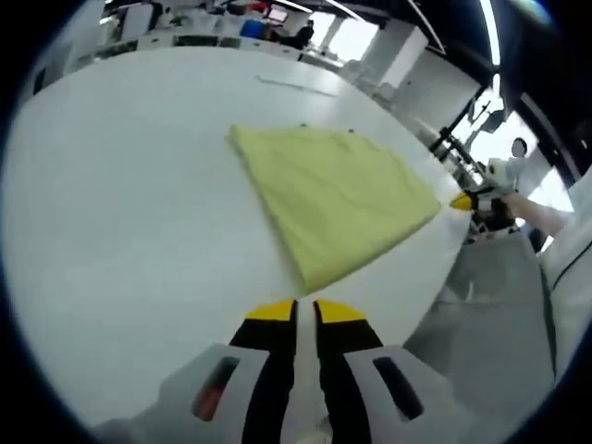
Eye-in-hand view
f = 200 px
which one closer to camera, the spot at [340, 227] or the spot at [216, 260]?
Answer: The spot at [216, 260] is the nearer one.
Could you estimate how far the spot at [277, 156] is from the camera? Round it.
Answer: 22 centimeters.
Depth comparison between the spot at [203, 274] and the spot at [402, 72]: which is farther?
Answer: The spot at [402, 72].
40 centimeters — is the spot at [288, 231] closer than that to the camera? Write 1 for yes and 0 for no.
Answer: 1
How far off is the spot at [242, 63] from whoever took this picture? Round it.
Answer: Looks like 49 centimeters.
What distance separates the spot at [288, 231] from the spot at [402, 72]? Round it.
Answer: Best guess: 491 centimeters.
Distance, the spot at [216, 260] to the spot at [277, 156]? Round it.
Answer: I'd say 14 centimeters.
